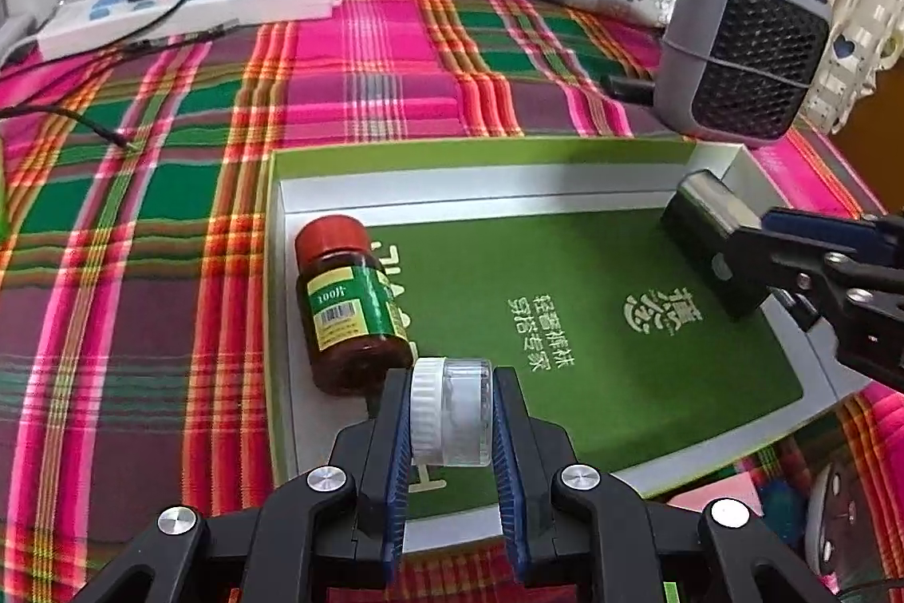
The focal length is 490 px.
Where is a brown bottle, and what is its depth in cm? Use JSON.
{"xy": [356, 335], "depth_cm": 13.6}
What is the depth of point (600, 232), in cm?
21.9
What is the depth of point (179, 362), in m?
0.154
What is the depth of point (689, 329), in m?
0.190
